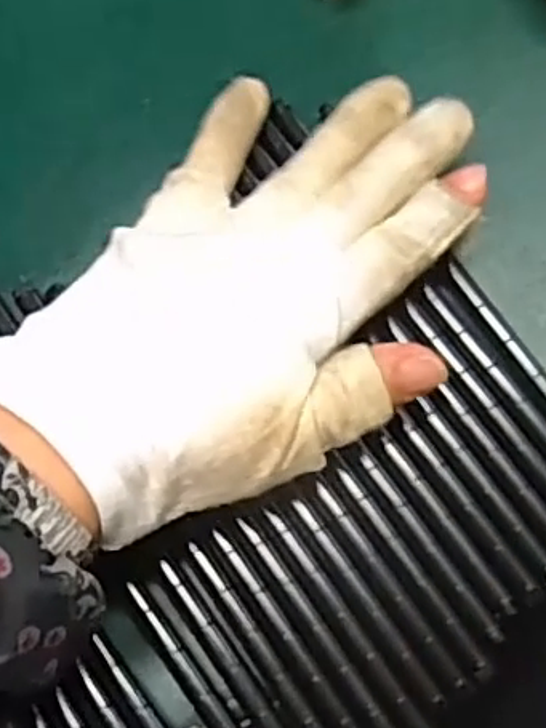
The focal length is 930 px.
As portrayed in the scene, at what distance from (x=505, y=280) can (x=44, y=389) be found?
14.9 centimetres

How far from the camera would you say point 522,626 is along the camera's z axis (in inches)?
18.07

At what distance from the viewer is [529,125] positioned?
1.028 ft

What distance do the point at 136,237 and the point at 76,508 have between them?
0.288 ft

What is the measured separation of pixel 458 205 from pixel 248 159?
0.240 ft

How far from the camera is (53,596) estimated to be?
21.1 centimetres

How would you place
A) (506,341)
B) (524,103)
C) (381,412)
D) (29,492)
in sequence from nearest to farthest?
(29,492) → (381,412) → (506,341) → (524,103)

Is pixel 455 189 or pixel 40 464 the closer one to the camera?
pixel 40 464

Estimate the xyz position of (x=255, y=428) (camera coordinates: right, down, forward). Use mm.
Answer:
(-4, 16, 240)

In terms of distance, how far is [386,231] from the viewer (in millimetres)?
274

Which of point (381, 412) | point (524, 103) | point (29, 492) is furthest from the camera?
point (524, 103)

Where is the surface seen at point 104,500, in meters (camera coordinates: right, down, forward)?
(-0.040, 0.033, 0.230)

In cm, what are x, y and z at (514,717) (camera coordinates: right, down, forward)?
(11.7, 17.1, 45.2)

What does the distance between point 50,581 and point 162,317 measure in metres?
0.080

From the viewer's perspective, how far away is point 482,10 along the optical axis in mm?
324

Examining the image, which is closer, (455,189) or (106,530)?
(106,530)

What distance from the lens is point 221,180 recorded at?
11.55 inches

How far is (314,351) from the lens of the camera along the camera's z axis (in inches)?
10.13

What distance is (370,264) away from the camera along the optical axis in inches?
10.57

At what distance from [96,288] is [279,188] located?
0.212 feet

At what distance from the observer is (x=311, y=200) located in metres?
0.282

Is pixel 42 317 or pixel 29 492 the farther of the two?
pixel 42 317

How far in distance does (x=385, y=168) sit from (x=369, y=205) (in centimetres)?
1.3
